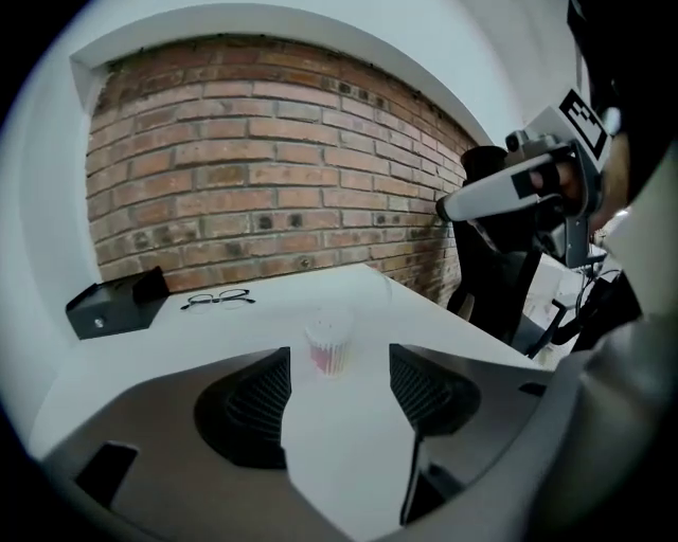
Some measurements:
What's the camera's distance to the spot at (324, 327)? The depth is 153 mm.
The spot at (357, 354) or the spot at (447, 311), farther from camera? The spot at (447, 311) is deeper.
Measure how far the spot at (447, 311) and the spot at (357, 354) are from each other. I get 211 mm.
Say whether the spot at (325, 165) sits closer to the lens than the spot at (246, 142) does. no
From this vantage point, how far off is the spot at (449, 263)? Estimated at 890 mm.
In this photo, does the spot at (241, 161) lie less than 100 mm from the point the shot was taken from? no
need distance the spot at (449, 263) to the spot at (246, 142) 1114 mm
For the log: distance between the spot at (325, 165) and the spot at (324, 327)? approx 408 mm
